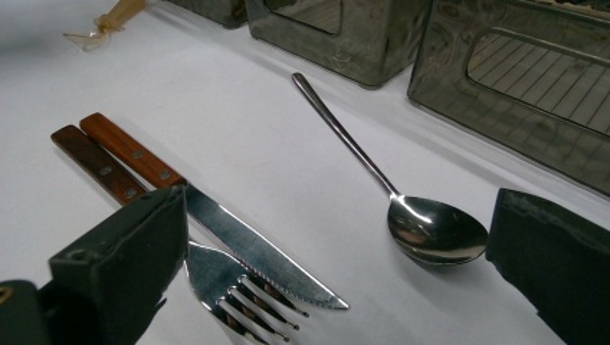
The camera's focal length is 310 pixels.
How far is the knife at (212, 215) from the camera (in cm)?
15.5
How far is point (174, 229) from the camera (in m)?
0.07
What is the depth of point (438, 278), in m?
0.14
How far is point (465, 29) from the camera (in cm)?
16.6
